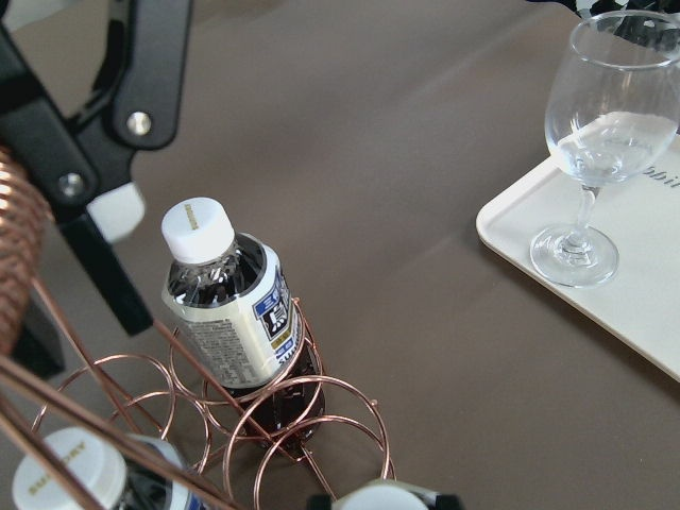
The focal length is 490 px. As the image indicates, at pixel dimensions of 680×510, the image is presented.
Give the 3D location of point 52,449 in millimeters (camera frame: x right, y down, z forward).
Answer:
(-97, 66, 164)

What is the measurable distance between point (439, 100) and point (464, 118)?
5.0 cm

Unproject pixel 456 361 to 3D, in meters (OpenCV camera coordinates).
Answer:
(0.090, 0.085, 0.384)

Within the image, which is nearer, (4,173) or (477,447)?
(4,173)

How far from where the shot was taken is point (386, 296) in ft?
1.427

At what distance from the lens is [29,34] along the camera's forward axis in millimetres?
1006

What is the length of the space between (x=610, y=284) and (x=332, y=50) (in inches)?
20.33

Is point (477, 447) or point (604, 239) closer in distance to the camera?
point (477, 447)

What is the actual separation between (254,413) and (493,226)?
279 mm

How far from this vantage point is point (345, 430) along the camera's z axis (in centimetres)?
36.8

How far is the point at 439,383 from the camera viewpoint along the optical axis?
37.6 centimetres

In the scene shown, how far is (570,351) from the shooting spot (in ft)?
1.219

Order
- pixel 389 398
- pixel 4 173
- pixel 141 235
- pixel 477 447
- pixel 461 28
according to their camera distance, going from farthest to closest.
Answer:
pixel 461 28 → pixel 141 235 → pixel 389 398 → pixel 477 447 → pixel 4 173

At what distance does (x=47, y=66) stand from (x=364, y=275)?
0.790 meters

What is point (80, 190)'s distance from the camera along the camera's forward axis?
163 millimetres

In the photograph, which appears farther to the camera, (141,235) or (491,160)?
(141,235)

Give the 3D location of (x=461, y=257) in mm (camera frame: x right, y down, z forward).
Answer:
(109, 4, 446)

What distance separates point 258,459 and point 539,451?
0.200m

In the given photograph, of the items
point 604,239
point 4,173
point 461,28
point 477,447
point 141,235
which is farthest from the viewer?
point 461,28

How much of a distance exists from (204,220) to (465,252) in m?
0.285

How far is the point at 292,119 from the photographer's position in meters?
0.634

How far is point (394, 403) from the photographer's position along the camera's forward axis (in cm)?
37.4

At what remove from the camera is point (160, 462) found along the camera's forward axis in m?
0.188
